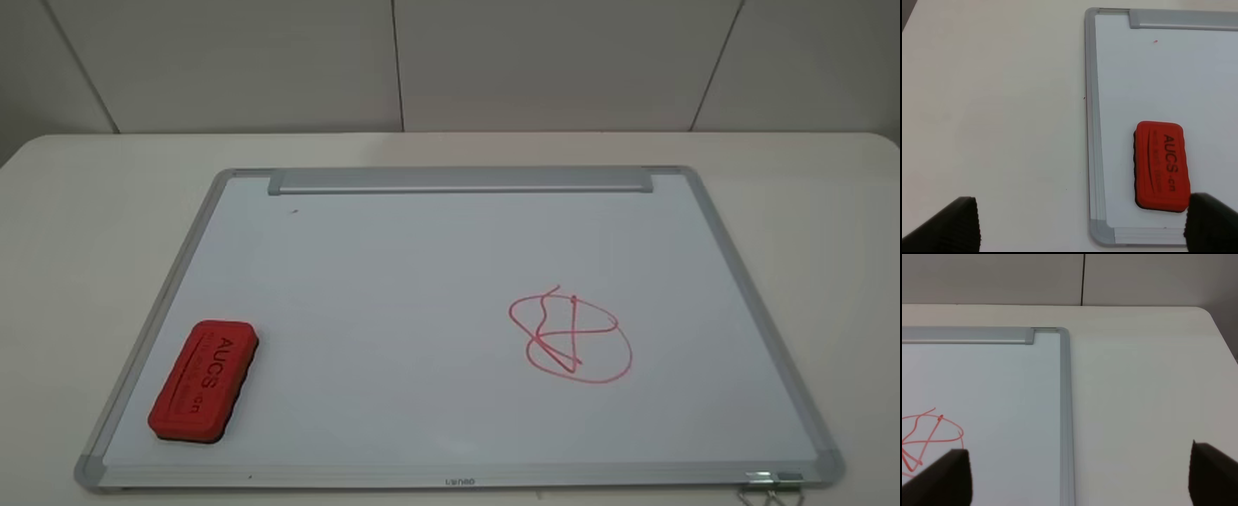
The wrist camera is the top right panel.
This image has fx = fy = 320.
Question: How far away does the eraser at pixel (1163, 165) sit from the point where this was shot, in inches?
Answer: 14.7 inches

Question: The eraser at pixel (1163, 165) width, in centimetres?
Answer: 6.0 centimetres

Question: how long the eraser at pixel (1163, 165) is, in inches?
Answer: 4.3 inches

